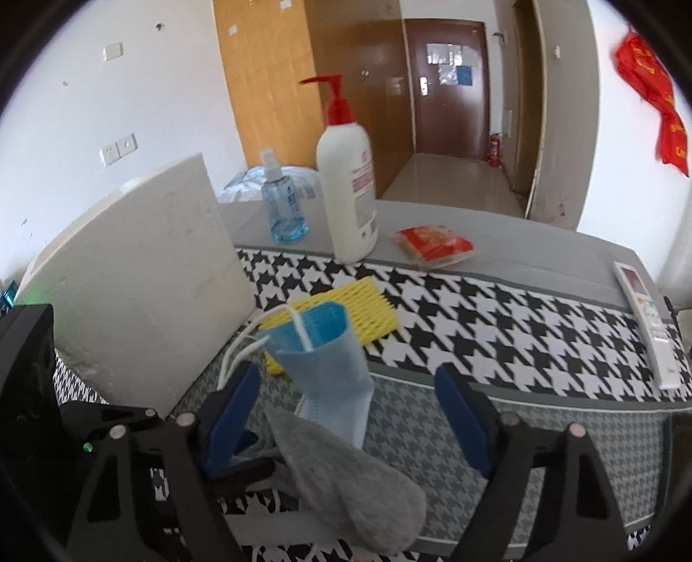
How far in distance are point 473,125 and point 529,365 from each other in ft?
12.000

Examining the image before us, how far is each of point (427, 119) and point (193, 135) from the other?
299.1 cm

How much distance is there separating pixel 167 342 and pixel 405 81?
11.384ft

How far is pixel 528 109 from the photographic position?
1.480m

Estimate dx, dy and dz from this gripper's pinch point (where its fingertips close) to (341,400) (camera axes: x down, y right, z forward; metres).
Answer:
(0.031, -0.005, 0.029)

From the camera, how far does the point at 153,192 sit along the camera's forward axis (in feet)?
0.427

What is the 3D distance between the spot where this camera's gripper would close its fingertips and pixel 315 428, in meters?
0.046

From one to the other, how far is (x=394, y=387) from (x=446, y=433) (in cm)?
5.2

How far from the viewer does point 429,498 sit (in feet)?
0.388

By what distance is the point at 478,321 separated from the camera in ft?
0.691

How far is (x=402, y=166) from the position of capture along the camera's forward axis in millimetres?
2716

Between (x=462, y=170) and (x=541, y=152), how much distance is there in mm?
1466

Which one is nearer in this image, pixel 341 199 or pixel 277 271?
pixel 341 199

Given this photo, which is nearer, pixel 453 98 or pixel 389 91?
pixel 389 91

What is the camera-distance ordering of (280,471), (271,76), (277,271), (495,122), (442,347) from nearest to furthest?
(280,471) → (442,347) → (277,271) → (271,76) → (495,122)

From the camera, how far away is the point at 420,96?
8.642 feet

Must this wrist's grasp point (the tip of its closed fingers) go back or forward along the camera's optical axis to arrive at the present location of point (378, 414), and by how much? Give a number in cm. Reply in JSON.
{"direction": "forward", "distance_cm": 3.8}

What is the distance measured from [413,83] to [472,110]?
82.8 cm

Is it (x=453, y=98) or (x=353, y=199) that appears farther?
(x=453, y=98)

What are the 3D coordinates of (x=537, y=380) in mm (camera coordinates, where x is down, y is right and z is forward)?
(67, 148, 159)

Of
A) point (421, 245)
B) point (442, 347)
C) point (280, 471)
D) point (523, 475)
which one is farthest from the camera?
point (421, 245)

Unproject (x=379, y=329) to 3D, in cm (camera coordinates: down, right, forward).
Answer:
(2.7, 2.5, 20.6)

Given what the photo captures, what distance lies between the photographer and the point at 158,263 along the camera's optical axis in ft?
0.490

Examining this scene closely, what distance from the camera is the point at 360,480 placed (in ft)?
0.377

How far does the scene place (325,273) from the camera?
28.8 cm

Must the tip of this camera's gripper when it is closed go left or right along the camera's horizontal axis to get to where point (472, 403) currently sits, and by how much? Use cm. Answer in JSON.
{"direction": "right", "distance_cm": 4.1}

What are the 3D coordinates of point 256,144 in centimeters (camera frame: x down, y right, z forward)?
(-88.7, -53.3, 132.5)
